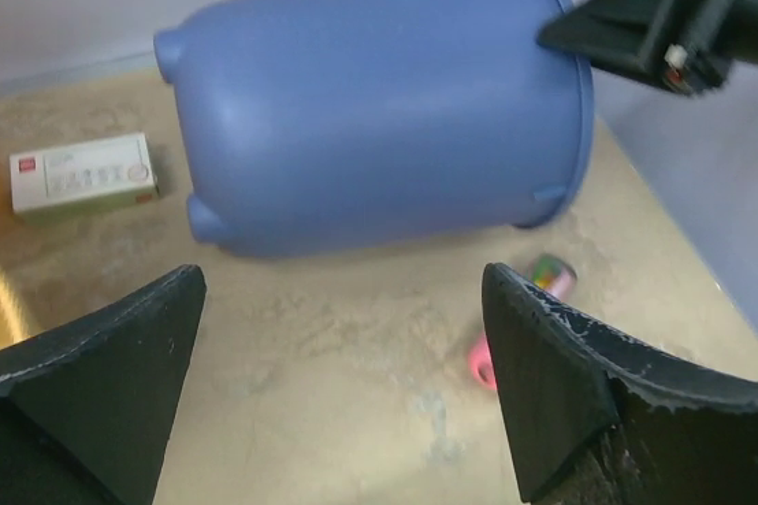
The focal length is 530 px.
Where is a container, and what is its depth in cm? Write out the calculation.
Position in the image: (383, 107)
Endpoints: (186, 151), (590, 69)
Span in pixels = sqrt((590 - 186)^2 + (151 - 69)^2) = 412 px
Physical span: about 26.6 cm
Distance from the camera = focal length * physical span / span in pixels = 530 * 26.6 / 412 = 34.2 cm
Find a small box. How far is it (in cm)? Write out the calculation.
Position in the image: (107, 174)
Endpoints: (76, 144), (87, 210)
Span in pixels = sqrt((87 - 76)^2 + (210 - 144)^2) = 67 px
Physical span: about 6.0 cm
Distance from the camera = focal length * physical span / span in pixels = 530 * 6.0 / 67 = 47.5 cm
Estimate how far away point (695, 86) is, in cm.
30.5
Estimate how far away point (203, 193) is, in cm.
33.5
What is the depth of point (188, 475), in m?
0.39
